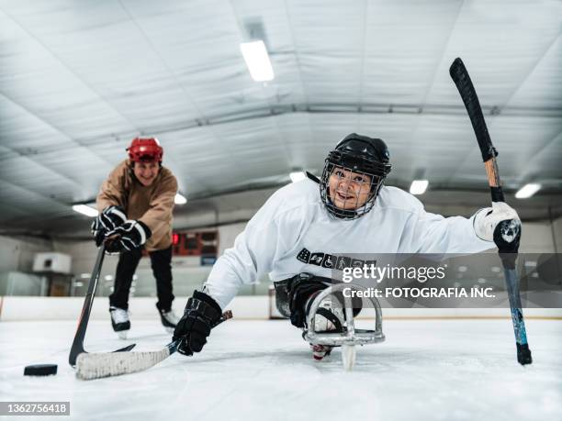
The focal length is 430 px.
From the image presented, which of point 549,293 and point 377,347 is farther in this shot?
point 549,293

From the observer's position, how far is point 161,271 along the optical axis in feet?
9.43

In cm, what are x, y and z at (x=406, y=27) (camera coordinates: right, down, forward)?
(129, -190, 449)

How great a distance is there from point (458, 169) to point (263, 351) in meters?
7.97

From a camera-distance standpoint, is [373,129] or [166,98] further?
[373,129]

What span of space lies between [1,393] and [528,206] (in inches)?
463

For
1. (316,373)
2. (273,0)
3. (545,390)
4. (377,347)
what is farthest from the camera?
(273,0)

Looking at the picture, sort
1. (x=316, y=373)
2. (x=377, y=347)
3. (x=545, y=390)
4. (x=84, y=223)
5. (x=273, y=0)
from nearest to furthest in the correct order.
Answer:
(x=545, y=390) < (x=316, y=373) < (x=377, y=347) < (x=273, y=0) < (x=84, y=223)

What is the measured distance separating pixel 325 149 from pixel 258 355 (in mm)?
6731

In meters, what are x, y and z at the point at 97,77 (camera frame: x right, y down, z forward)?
(-2.22, -1.62, 5.28)

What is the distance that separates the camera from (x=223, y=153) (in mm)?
8078

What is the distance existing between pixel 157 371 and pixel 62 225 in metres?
12.3

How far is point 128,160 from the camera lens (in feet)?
8.50

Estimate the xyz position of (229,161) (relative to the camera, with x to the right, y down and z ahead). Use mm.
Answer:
(-1016, -953, 8508)

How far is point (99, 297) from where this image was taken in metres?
7.33

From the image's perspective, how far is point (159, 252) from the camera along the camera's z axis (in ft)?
9.46

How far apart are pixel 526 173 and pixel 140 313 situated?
7.81m

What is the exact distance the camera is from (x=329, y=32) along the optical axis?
4.66 m

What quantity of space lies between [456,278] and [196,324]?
248 inches

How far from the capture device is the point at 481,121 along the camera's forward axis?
144 cm

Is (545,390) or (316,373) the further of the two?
(316,373)

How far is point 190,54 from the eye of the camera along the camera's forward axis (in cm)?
498

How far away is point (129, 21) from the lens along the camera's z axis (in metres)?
4.32
